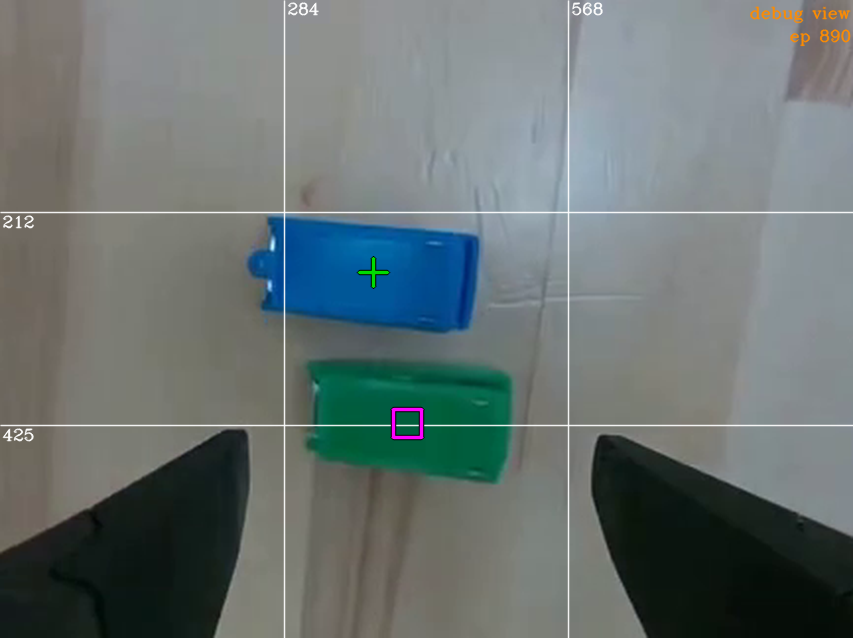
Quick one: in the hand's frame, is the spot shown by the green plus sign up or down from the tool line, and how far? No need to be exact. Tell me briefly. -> Approximately 29 mm up.
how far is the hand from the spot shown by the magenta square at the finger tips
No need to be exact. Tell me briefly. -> Estimated at 7 mm.
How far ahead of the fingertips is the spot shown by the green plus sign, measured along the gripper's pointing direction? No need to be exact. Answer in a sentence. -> That'd be 12 mm.
